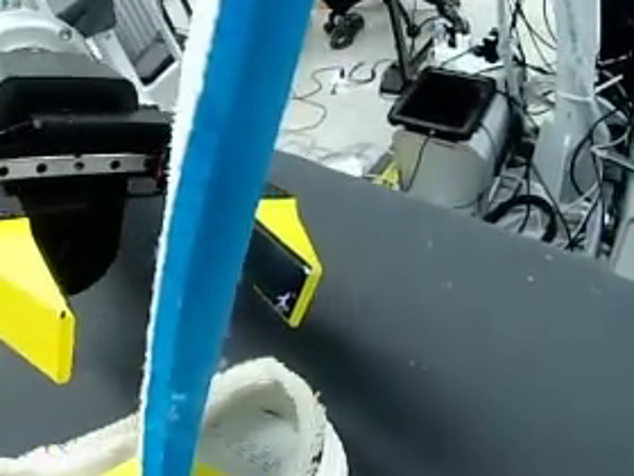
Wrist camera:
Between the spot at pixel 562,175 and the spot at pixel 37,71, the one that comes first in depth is the spot at pixel 37,71.
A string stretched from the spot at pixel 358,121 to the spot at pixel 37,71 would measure 1.593 m.
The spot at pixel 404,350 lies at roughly 0.225 m from the camera.
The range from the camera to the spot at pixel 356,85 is 1.862 m.
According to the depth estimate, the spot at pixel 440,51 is 1.235 m from the camera.
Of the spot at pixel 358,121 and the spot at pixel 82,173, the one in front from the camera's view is the spot at pixel 82,173.
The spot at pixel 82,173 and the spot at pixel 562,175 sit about 1.092 m from each other.
